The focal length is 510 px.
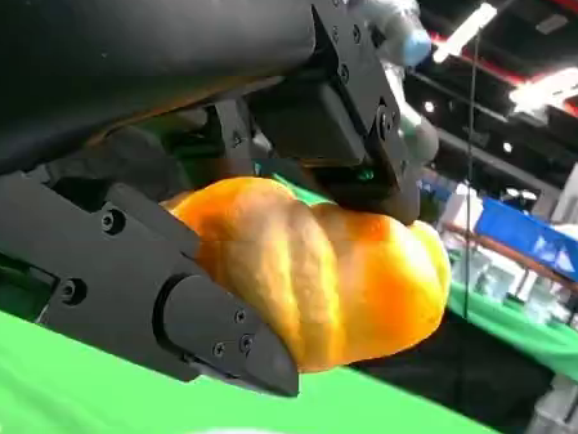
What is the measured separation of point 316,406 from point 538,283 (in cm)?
71.9

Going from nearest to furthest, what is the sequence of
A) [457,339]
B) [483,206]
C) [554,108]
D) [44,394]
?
[44,394] < [457,339] < [483,206] < [554,108]

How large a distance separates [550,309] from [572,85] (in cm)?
544.2

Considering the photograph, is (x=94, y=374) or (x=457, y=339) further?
(x=457, y=339)

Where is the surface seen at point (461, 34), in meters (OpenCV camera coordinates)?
(1.994, -2.125, 5.667)

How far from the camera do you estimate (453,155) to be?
235.10 inches

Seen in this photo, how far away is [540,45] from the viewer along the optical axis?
17.500 ft

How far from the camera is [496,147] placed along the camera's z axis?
587.0 centimetres

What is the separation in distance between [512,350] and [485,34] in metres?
5.616

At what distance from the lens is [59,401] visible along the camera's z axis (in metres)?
0.267

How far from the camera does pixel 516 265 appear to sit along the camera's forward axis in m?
0.957

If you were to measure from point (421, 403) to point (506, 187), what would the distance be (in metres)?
5.910

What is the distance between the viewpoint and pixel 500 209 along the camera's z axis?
99.2 cm

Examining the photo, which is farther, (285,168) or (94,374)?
(285,168)

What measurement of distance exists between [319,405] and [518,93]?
6140 mm

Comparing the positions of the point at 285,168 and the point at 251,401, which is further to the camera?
the point at 285,168

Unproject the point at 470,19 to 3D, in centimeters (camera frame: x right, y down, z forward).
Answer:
(201.4, -220.0, 542.6)

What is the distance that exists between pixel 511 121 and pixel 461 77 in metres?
0.794

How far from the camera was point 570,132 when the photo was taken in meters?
5.640

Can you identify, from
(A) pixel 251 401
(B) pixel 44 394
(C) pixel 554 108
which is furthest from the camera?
(C) pixel 554 108

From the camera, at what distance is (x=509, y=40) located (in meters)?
5.510

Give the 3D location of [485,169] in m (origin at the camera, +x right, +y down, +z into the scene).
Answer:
(2.349, -0.571, 5.890)

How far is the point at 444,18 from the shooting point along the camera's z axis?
5.575m
